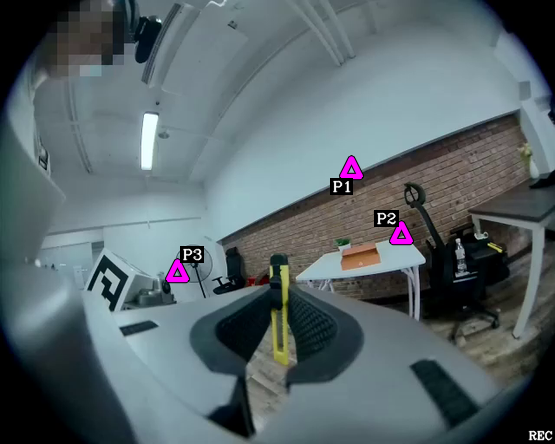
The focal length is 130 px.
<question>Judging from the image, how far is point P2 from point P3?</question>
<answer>about 370 centimetres</answer>
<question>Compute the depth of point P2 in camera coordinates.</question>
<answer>about 99 centimetres</answer>
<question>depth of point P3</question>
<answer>about 229 centimetres</answer>
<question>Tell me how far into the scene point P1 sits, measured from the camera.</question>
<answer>about 112 centimetres</answer>
